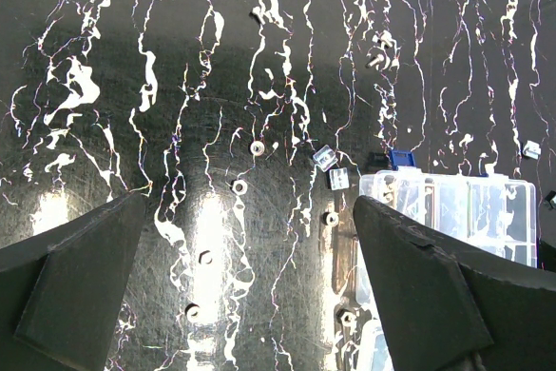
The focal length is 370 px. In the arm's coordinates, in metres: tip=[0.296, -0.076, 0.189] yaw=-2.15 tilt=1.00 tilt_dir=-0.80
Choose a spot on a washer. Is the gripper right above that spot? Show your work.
Washer: at (239, 185)
Spot straight below the gripper: (184, 197)
Gap right in the picture ≈ 0.049 m
Gap up in the picture ≈ 0.011 m
Picture right, in the arm's axes = (cos(yaw), sin(yaw)) = (cos(-2.15), sin(-2.15)) = (-0.547, -0.837)
Picture up, in the arm's axes = (-sin(yaw), cos(yaw)) = (0.837, -0.547)
Move = gap right × picture right + gap up × picture up = 0.049 × (-0.547, -0.837) + 0.011 × (0.837, -0.547) = (-0.018, -0.047) m
Target = tip + move = (0.296, -0.076) + (-0.018, -0.047) = (0.278, -0.123) m
Distance to move = √((-0.018)² + (-0.047)²) = 0.050 m
Lined up (within 0.02 m)? 0.050 ≥ 0.02, so no
